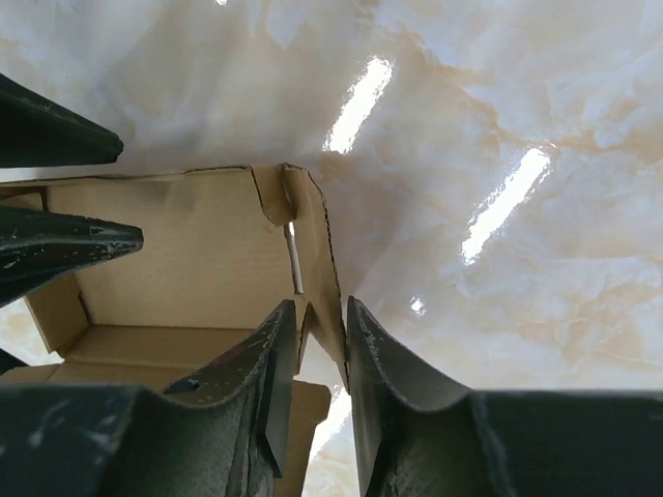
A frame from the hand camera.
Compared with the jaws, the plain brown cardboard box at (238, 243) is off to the left.
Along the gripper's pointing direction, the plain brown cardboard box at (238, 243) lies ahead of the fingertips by 4cm.
